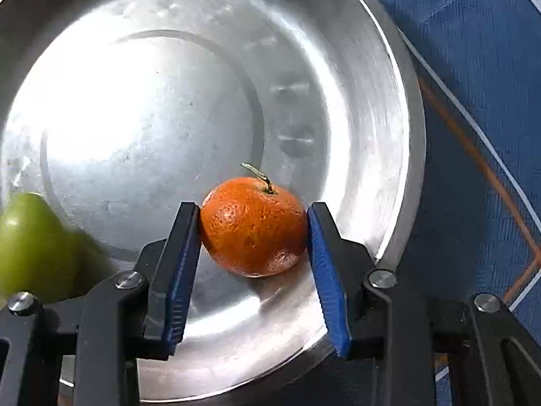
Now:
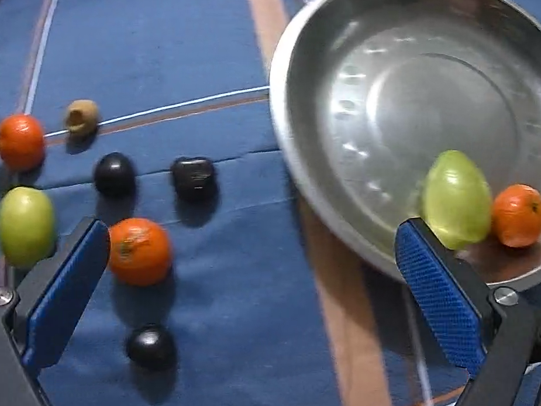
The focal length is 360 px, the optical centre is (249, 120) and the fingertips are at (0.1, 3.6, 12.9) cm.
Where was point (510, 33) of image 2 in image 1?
out of view
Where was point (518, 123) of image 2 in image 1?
[261, 94]
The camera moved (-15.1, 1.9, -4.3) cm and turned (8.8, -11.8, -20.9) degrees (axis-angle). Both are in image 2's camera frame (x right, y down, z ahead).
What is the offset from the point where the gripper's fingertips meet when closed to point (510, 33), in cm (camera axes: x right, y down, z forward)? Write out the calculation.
In image 1: out of view, so can't triangulate
Depth by eye ≈ 22.1 cm
Right of the camera ≈ 20.4 cm
Down from the camera ≈ -6.9 cm
From the fingertips = (right, down, depth) - fingertips = (20.4, -6.9, 22.1) - (0.1, 3.6, 12.9) = (20.3, -10.5, 9.2) cm
If I closed now, would that point be between the fingertips? no
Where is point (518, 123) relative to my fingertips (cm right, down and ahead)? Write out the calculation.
In image 1: (261, 94)
Lens distortion: too large to triangulate
Depth by eye ≈ 20.0 cm
Right of the camera ≈ 18.8 cm
Down from the camera ≈ 0.2 cm
From the fingertips = (right, down, depth) - fingertips = (18.8, 0.2, 20.0) - (0.1, 3.6, 12.9) = (18.7, -3.4, 7.1) cm
If I closed now, would that point be between the fingertips? no
